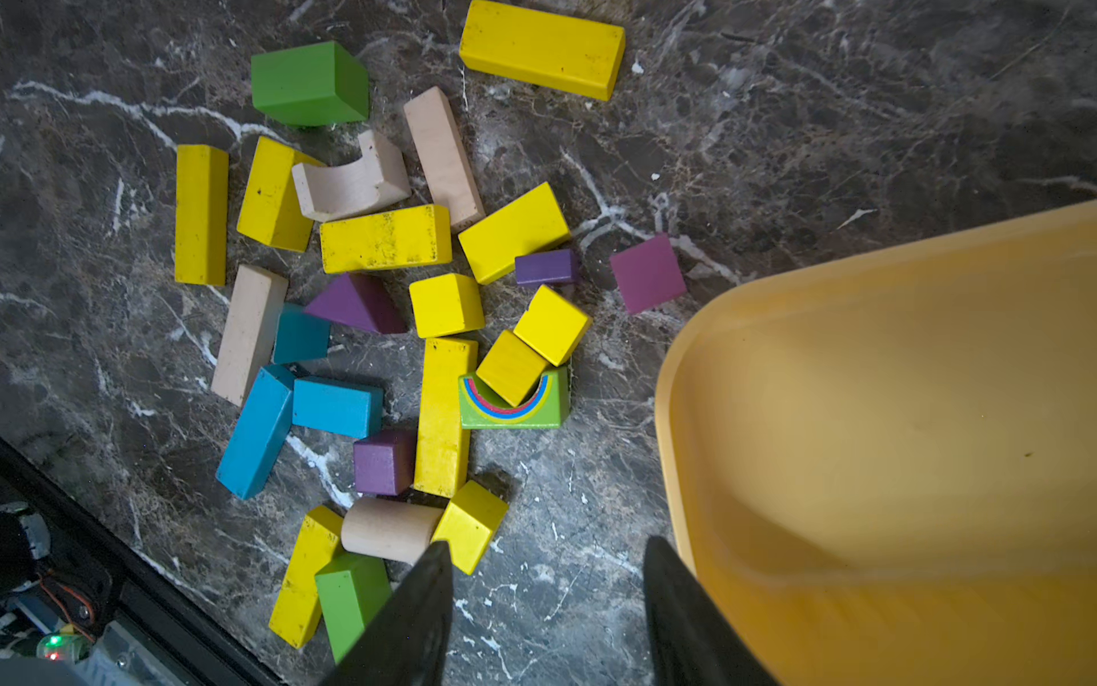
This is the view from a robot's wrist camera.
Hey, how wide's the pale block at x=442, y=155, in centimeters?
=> 3 cm
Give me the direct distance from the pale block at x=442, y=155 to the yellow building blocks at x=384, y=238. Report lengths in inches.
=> 2 in
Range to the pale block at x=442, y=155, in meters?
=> 0.23 m
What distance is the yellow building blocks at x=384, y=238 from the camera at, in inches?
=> 9 in
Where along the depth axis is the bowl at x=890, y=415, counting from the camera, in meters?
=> 0.19 m
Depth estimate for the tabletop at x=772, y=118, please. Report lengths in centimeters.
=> 20 cm
